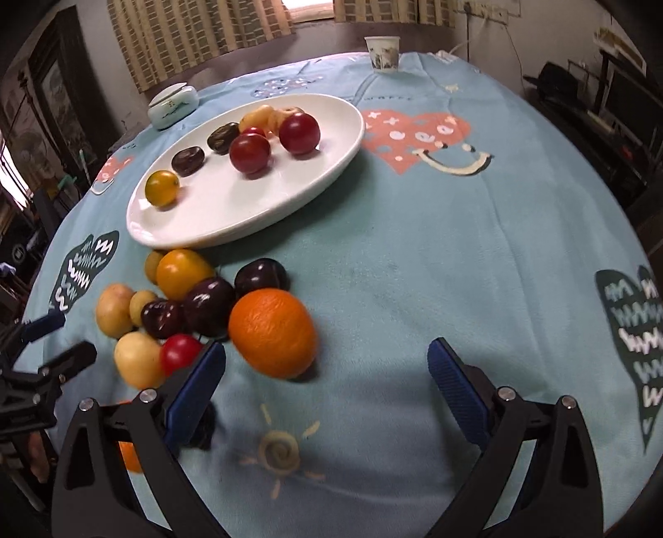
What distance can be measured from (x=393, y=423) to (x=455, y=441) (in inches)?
1.30

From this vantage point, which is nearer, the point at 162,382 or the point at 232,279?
the point at 162,382

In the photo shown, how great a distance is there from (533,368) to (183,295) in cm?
20.6

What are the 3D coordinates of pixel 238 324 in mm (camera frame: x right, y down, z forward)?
(-39, 23, 104)

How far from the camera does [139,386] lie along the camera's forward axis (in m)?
0.11

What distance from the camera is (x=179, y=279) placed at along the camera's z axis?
13.8 centimetres

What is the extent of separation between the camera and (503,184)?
170 millimetres

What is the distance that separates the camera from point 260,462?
0.10 meters

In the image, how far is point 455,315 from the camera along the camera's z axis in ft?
0.41

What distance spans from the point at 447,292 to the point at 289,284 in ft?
0.31

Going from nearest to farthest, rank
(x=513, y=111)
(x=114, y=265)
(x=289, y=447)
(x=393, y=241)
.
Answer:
1. (x=289, y=447)
2. (x=393, y=241)
3. (x=114, y=265)
4. (x=513, y=111)

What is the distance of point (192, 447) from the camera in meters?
0.10

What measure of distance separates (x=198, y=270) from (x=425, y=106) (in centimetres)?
31.9

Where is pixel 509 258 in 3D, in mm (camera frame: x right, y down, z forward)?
(118, -8, 135)

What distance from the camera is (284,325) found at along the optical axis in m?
0.10

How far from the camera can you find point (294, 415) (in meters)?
0.11

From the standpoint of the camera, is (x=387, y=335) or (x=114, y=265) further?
(x=114, y=265)
